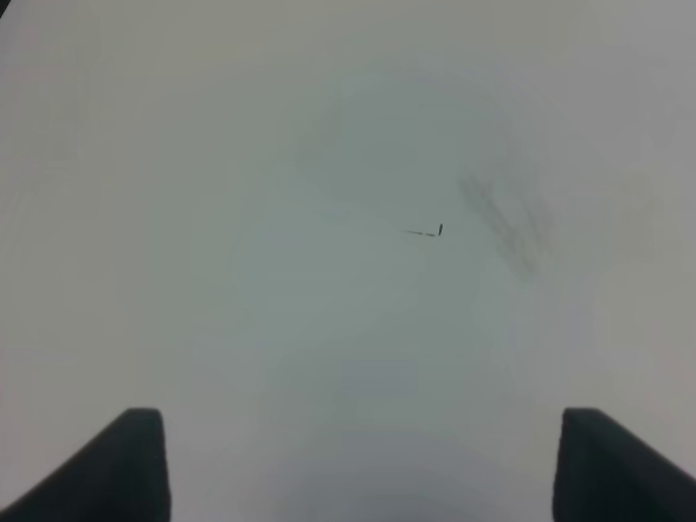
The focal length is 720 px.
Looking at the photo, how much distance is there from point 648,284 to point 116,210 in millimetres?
295

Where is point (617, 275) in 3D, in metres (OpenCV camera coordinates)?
(0.145, 0.008, 0.393)

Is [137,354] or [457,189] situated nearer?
[137,354]

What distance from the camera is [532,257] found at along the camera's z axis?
397mm

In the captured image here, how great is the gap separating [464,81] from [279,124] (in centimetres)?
11.9

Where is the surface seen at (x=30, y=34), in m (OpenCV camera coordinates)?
(-0.206, -0.147, 0.467)

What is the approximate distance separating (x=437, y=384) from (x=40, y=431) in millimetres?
195

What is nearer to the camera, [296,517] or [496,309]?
[296,517]

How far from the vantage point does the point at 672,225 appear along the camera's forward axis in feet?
1.332

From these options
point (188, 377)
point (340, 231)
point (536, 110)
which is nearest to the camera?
point (188, 377)

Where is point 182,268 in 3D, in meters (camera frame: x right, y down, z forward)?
(-0.090, 0.004, 0.392)

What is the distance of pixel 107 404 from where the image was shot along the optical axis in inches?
14.10

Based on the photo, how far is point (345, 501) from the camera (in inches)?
13.32

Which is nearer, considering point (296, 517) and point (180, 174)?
point (296, 517)

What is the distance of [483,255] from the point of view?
0.397 meters

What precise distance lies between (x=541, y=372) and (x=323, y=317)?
11.4 centimetres

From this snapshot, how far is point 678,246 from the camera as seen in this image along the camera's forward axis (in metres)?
0.400

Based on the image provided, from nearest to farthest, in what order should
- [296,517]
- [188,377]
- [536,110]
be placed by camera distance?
[296,517]
[188,377]
[536,110]

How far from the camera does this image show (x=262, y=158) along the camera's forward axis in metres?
0.425

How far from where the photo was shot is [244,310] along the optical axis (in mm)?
381

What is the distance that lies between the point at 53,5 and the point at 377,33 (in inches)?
8.50

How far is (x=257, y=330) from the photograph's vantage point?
0.376 metres

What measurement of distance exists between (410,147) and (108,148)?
17.9 centimetres
